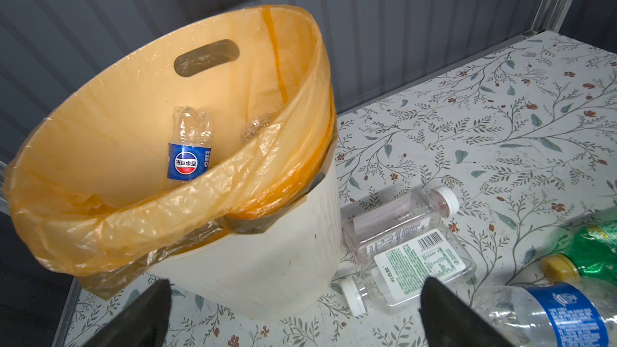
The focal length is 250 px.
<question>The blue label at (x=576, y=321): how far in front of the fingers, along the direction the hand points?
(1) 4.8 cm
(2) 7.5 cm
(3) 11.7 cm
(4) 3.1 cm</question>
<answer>2</answer>
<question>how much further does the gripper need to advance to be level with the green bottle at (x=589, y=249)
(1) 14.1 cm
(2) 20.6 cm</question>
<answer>1</answer>
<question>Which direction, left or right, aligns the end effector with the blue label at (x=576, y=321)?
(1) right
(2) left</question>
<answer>1</answer>
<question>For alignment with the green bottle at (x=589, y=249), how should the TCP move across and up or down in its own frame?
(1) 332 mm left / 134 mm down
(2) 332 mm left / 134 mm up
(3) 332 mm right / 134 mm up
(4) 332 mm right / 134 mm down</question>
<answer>4</answer>
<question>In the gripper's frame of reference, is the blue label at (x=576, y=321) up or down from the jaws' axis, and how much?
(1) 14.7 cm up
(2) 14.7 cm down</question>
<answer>2</answer>
